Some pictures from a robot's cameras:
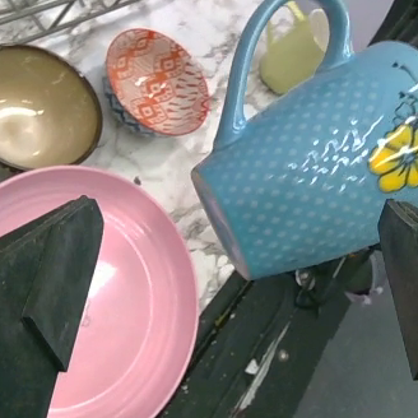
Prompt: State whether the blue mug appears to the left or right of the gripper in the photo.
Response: right

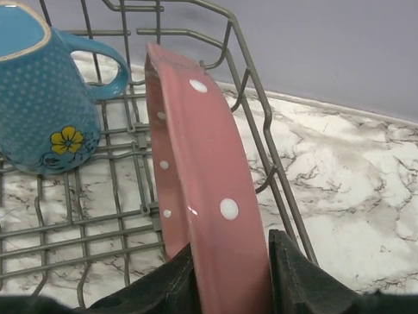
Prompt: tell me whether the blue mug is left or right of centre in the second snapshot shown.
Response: left

